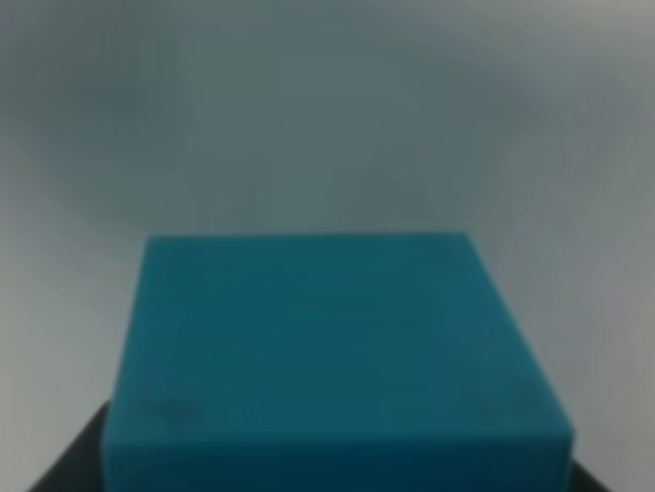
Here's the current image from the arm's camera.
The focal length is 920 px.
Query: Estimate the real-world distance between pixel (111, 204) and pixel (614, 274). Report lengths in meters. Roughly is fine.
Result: 0.09
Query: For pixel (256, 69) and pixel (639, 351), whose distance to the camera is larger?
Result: pixel (639, 351)
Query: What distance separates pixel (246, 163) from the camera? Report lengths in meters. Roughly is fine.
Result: 0.17
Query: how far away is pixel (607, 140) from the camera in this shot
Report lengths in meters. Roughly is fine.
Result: 0.16
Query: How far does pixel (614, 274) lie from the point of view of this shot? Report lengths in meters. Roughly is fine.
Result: 0.17
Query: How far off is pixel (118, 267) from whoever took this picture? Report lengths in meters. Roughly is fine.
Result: 0.18
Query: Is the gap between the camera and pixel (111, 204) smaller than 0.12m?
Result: no
